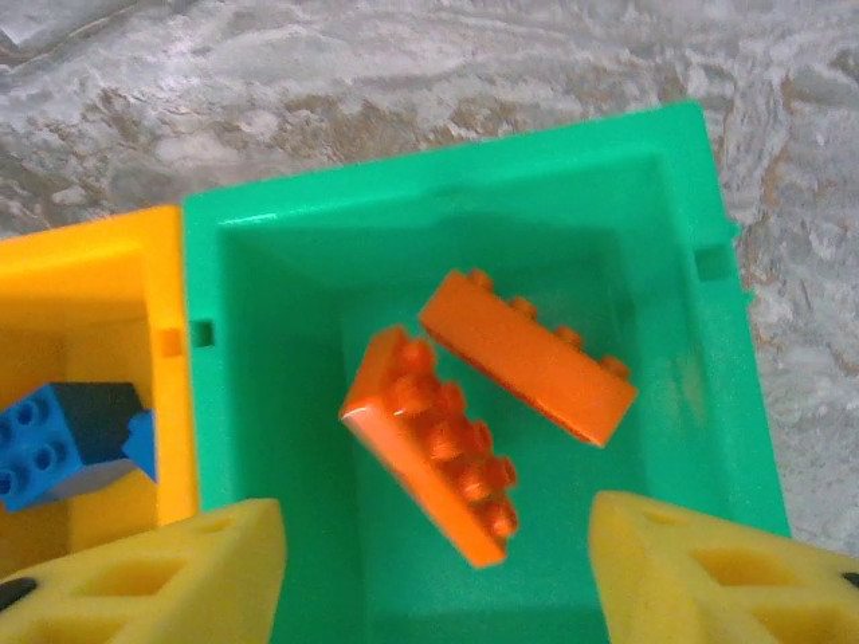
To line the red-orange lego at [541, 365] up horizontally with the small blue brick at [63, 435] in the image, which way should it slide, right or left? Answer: left
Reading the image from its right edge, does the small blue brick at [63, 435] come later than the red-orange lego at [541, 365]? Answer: yes
